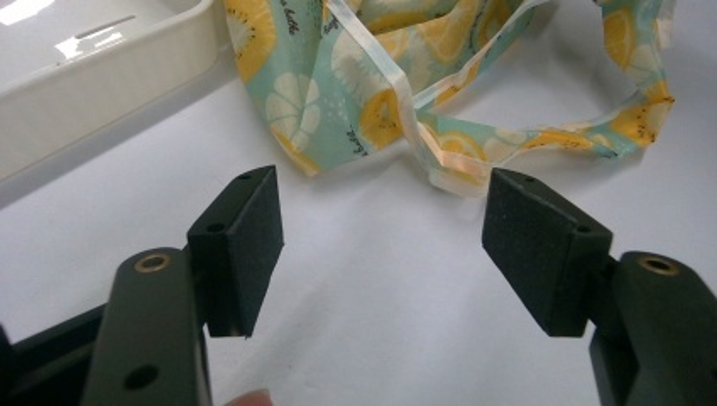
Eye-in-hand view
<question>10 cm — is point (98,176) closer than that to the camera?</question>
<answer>no</answer>
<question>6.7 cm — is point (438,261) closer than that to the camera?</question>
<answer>no</answer>
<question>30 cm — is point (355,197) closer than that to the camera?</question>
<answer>yes</answer>
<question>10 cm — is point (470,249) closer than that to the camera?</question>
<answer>no</answer>
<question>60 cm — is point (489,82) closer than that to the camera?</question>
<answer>yes</answer>
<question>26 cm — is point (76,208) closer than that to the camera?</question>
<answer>yes</answer>
